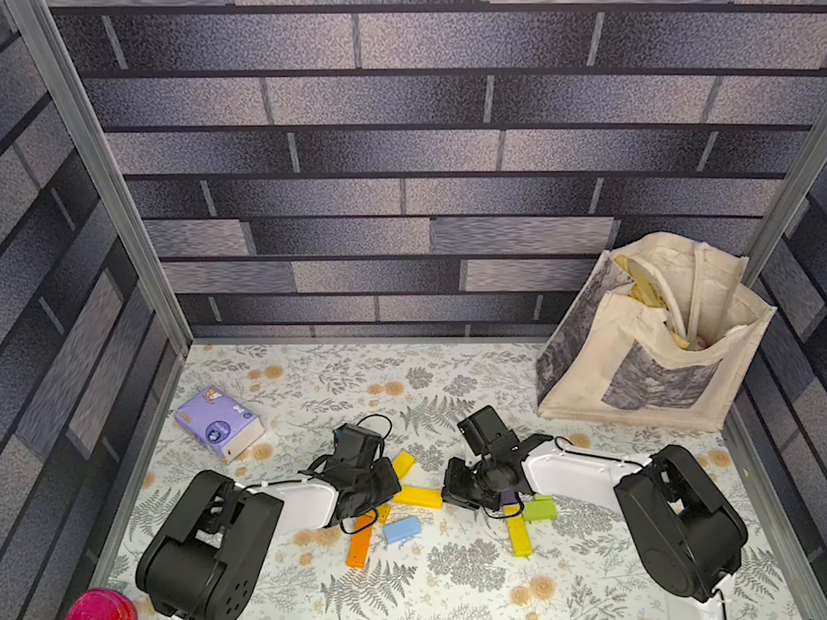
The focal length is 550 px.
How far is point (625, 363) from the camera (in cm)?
95.1
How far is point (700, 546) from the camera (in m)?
0.56
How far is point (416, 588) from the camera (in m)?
0.89
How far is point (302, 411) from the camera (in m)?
1.12
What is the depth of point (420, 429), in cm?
109.1
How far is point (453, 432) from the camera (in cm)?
108.3
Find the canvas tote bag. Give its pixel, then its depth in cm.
(651, 329), 88.9 cm
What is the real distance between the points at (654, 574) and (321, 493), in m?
0.39
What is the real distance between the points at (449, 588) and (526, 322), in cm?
62.9
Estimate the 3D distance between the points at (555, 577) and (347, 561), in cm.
34.2
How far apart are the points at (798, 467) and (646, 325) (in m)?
0.40
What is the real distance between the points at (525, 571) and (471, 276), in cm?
59.4
